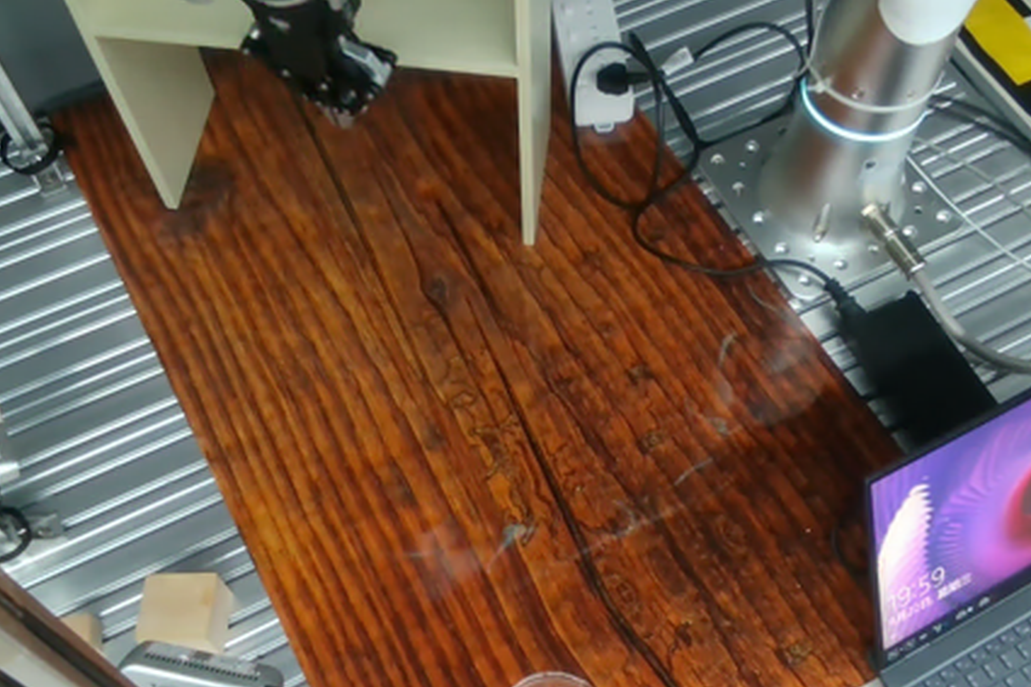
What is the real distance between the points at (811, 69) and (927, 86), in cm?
10.9
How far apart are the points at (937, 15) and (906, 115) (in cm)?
12.6
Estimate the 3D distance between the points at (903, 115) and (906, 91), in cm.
3.6
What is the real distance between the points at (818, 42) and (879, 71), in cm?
7.2
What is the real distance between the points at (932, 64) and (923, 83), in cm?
2.2
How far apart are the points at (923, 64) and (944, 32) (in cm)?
3.4
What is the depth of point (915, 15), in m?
0.939
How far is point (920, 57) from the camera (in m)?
0.989
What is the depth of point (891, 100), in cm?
103.3
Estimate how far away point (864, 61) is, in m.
1.000
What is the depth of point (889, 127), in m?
1.066
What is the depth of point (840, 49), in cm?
101.1
